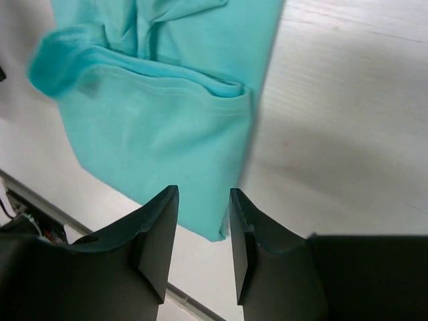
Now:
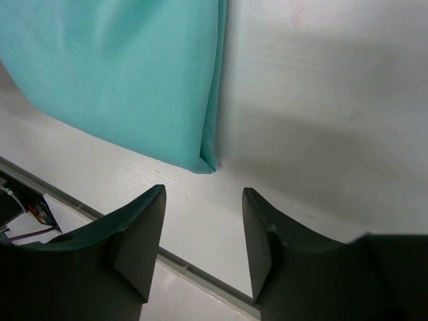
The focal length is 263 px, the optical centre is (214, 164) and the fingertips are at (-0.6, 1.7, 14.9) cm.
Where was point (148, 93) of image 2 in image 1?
[185, 187]
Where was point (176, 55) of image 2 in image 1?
[210, 172]
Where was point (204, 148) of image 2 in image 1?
[219, 224]
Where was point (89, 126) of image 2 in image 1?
[134, 197]
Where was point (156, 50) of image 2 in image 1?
[196, 165]
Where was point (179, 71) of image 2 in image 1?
[210, 181]
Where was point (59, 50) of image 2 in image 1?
[121, 145]
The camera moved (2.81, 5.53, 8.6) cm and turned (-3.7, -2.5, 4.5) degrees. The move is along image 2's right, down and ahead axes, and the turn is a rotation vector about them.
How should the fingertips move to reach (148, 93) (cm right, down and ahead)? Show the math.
Same point in image 1: (185, 187)
Lens distortion: small
With the camera's turn undone = (185, 187) rotated by (3.7, 2.5, -4.5) degrees = (198, 172)
Disparity in y = 172 − 93 = 79 px
Pixels from centre = 172 − 164 = 8 px
Depth = (focal length × move down − pixels from centre × move ahead) / disparity = (263 × 5.53 − 8 × 8.6) / 79 = (1454.39 − 68.8) / 79 = 1385.59 / 79 = 17.5 cm
Right of the camera = (x − centre x) × depth / focal length = (148 − 214) × 17.5 / 263 = -4.4 cm
Down from the camera = (y − centre y) × depth / focal length = (93 − 164) × 17.5 / 263 = -4.7 cm
Offset = (right, down, depth) − fingertips = (-4.4, -4.7, 17.5) − (-0.6, 1.7, 14.9) = (-3.8, -6.4, 2.6) cm
Between the fingers? no
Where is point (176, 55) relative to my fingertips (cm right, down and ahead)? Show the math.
Same point in image 1: (210, 172)
Lens distortion: small
With the camera's turn undone = (210, 172) rotated by (3.7, 2.5, -4.5) degrees = (221, 155)
Disparity in y = 155 − 55 = 100 px
Pixels from centre = 155 − 164 = -9 px
Depth = (focal length × move down − pixels from centre × move ahead) / disparity = (263 × 5.53 − (-9) × 8.6) / 100 = (1454.39 − (-77.4)) / 100 = 1531.79 / 100 = 15.3 cm
Right of the camera = (x − centre x) × depth / focal length = (176 − 214) × 15.3 / 263 = -2.2 cm
Down from the camera = (y − centre y) × depth / focal length = (55 − 164) × 15.3 / 263 = -6.3 cm
Offset = (right, down, depth) − fingertips = (-2.2, -6.3, 15.3) − (-0.6, 1.7, 14.9) = (-1.6, -8.0, 0.4) cm
Between the fingers? no
